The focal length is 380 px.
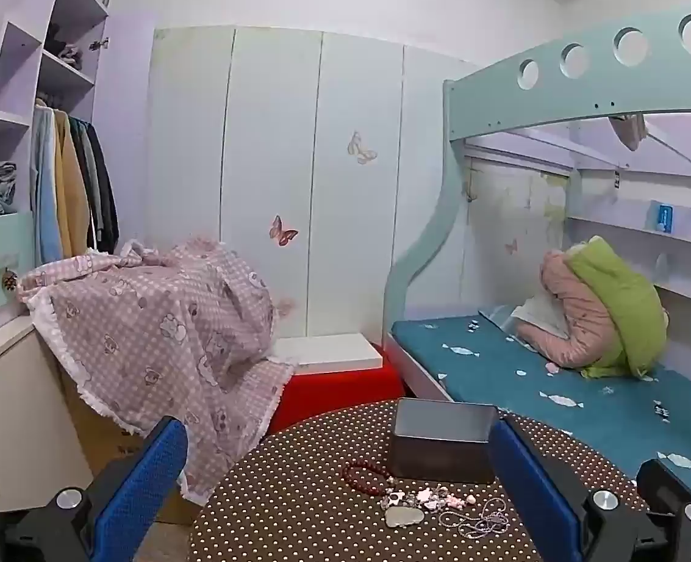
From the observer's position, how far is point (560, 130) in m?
1.835

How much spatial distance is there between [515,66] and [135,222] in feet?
5.298

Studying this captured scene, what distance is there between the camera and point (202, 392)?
88.2 centimetres

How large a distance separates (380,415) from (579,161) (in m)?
2.084

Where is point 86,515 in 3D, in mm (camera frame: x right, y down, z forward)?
(-57, 50, 55)

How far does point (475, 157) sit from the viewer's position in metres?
1.756

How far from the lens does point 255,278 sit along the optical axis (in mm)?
1386

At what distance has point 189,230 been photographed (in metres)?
1.515

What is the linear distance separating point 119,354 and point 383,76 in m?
1.563

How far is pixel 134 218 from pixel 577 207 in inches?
91.37

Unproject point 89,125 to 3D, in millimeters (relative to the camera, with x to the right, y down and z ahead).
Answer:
(-993, -640, 1126)

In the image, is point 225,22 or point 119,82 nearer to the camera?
point 119,82

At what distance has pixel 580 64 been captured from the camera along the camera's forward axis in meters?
0.872

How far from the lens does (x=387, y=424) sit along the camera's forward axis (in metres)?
0.546

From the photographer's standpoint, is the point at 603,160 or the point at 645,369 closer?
the point at 645,369

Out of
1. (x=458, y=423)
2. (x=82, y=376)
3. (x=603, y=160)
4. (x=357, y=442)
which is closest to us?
(x=458, y=423)

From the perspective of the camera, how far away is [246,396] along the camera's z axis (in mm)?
1315

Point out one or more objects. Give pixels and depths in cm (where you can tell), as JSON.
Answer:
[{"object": "grey box", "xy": [441, 450], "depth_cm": 40.3}, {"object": "silver chain", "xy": [481, 518]}, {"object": "dark red bead bracelet", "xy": [365, 476]}]
